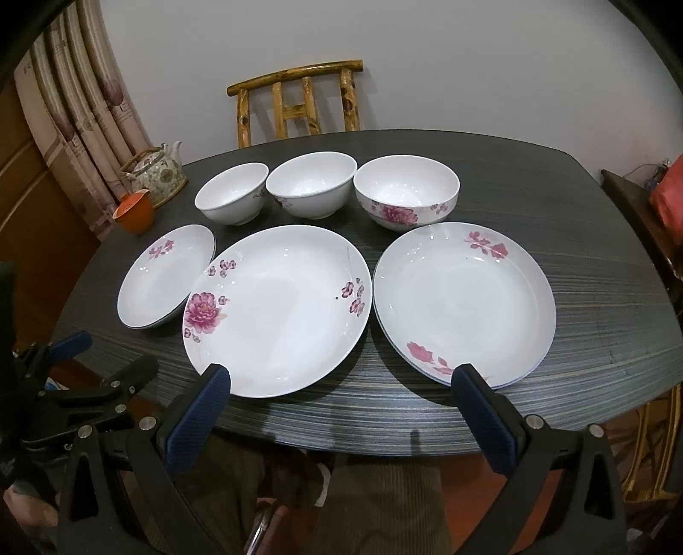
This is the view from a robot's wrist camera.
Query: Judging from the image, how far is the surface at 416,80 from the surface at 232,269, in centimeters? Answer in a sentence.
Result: The actual distance between the surface at 416,80 and the surface at 232,269 is close to 70.2 cm.
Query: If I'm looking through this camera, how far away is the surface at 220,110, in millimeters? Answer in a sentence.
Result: Measured from the camera, the surface at 220,110 is 675 mm away.
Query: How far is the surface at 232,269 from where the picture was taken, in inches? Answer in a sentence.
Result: The surface at 232,269 has a depth from the camera of 10.6 in.
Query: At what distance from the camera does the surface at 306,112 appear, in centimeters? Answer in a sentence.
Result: Relative to the camera, the surface at 306,112 sits at a depth of 60.8 cm.
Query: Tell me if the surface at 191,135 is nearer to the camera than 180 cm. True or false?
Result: true
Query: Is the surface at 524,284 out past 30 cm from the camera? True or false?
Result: false
